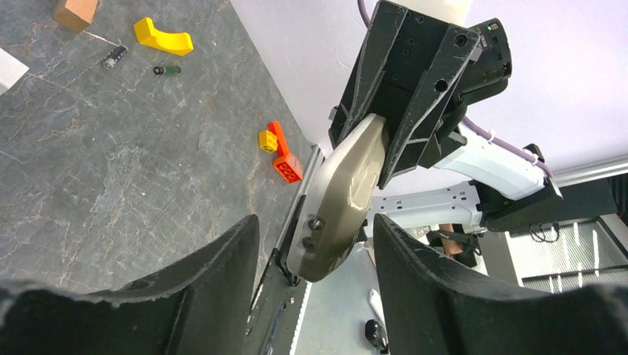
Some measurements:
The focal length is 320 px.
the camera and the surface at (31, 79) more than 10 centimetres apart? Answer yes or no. yes
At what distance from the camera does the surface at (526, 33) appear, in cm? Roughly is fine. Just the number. 64
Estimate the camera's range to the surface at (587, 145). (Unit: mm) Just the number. 745
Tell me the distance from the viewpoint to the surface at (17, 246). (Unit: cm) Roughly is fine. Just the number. 25
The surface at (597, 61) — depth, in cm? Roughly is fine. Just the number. 64
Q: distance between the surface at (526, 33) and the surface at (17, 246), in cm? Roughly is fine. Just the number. 84
